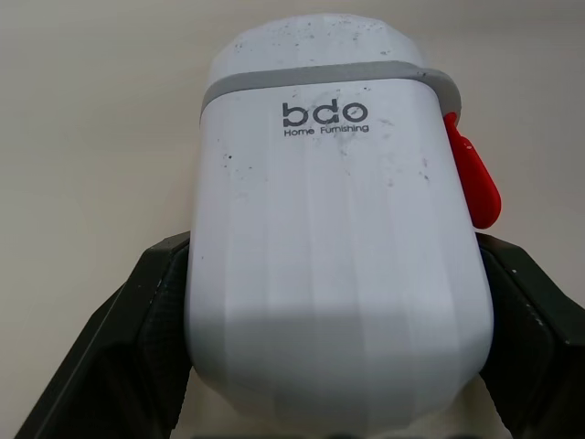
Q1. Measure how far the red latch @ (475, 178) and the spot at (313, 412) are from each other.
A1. about 2.6 inches

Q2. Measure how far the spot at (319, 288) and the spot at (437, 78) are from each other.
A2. about 2.4 inches

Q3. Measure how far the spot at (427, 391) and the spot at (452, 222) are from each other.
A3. about 1.2 inches

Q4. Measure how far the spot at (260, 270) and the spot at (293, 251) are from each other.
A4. about 0.3 inches

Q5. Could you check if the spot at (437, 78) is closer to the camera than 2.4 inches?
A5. no

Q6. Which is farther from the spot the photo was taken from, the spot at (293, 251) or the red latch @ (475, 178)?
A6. the red latch @ (475, 178)

